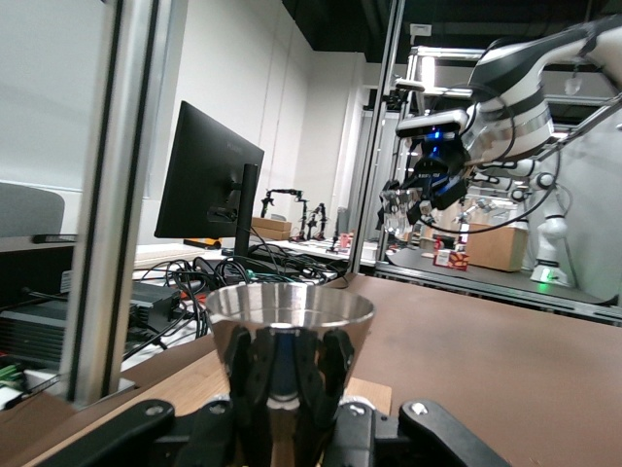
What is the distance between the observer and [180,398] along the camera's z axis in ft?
1.215

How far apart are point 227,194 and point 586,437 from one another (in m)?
0.961

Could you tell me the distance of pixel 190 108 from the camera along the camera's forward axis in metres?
0.861

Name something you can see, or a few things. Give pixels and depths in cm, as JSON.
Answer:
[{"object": "black monitor", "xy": [206, 175], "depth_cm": 98.2}]

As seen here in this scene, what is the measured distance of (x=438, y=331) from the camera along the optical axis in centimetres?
84.5

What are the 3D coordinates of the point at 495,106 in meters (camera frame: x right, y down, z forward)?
(0.273, -0.198, 0.565)

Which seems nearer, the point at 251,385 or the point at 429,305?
the point at 251,385

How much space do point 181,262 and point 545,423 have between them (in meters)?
0.719

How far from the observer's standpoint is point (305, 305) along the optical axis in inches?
6.18

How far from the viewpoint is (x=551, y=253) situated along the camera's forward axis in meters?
2.406

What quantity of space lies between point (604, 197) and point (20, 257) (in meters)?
2.737

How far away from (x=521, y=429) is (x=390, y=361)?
20.7cm

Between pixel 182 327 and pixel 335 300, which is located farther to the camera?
pixel 182 327

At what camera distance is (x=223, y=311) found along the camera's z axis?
0.435 ft

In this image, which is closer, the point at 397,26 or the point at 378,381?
the point at 378,381

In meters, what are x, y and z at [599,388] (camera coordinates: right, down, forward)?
(0.484, 0.256, 0.635)

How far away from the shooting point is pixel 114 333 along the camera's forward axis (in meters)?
0.361

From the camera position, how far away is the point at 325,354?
3.80 inches
